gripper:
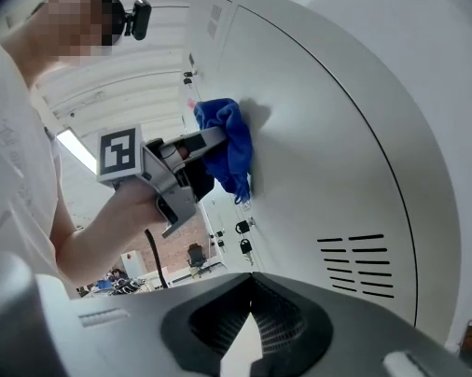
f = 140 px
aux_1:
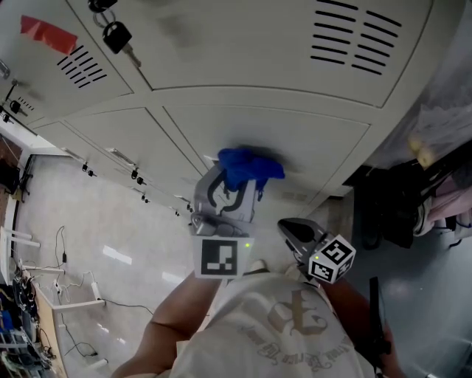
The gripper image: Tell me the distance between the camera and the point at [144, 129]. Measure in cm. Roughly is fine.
184
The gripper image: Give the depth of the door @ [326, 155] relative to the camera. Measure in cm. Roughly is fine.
10
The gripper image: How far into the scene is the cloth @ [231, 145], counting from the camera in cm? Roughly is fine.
20
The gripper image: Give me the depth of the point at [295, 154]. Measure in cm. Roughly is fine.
13
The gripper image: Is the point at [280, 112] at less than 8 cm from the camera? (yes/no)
No.
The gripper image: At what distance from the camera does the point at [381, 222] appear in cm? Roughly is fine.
6
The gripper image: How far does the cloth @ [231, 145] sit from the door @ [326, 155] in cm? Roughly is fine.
13
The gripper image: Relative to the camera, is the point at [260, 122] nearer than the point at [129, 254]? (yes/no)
Yes.
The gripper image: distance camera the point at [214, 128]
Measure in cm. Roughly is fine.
20
